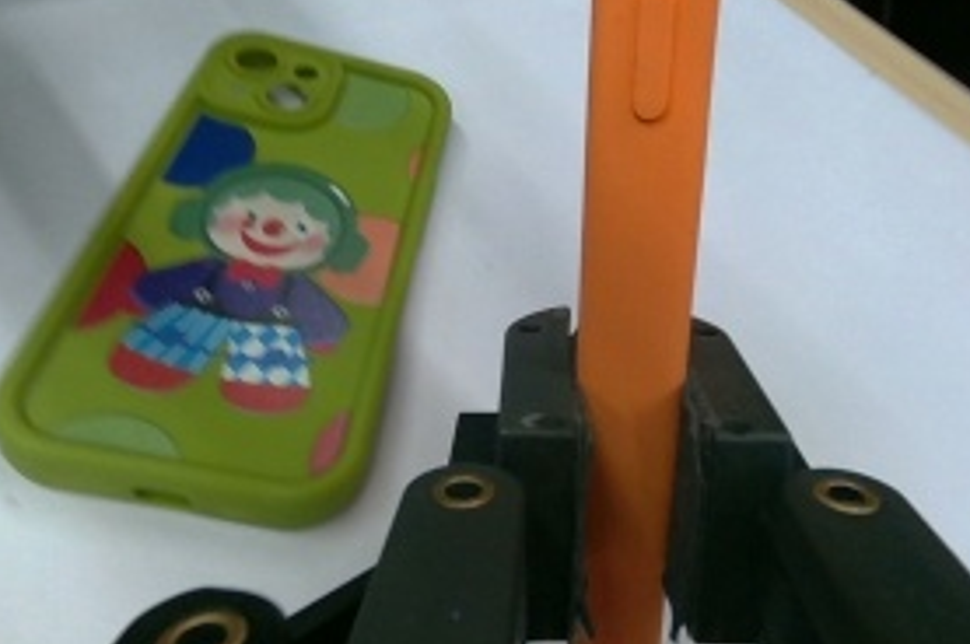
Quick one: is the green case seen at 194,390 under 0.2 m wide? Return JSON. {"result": true}
